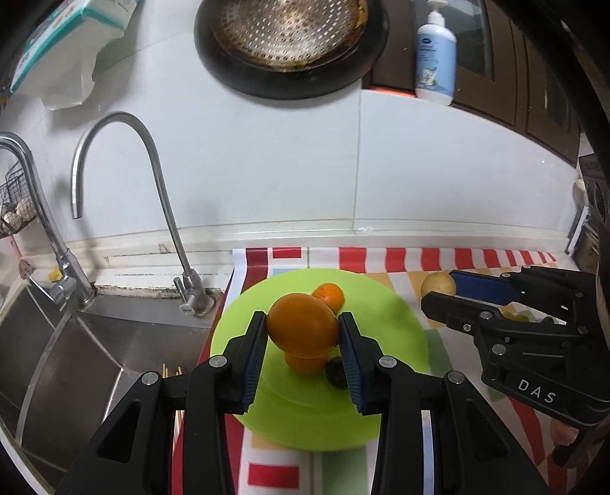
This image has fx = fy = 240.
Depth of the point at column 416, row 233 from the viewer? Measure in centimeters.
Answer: Maybe 34.0 cm.
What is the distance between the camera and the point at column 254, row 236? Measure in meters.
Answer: 0.337 m from the camera.
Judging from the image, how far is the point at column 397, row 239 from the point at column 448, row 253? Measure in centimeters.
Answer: My estimate is 10.4 cm.
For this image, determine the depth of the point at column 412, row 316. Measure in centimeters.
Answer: About 23.7 cm from the camera.
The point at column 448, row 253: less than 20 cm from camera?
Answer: No.
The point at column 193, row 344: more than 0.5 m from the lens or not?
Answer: No.
